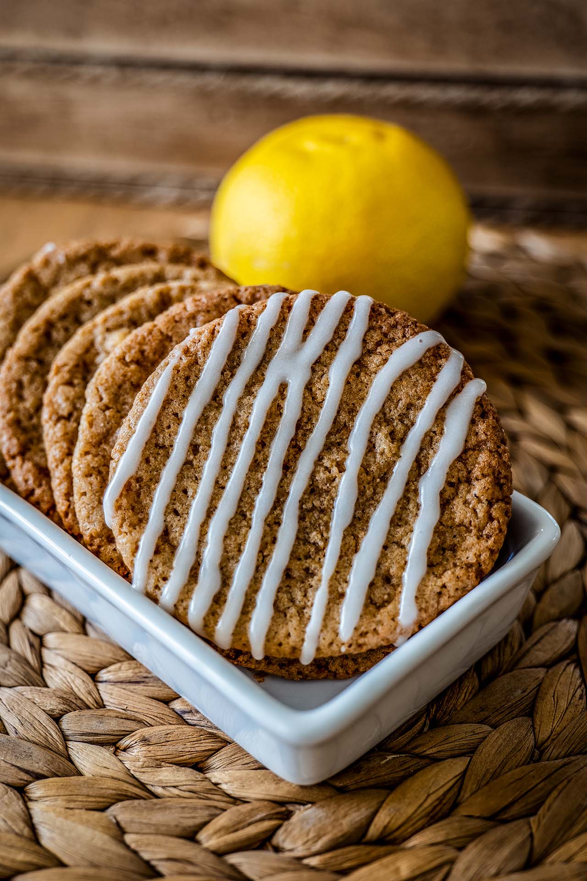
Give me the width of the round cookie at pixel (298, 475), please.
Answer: 85mm
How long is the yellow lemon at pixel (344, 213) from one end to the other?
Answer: 70mm
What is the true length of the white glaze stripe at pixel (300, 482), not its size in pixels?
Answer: 80mm
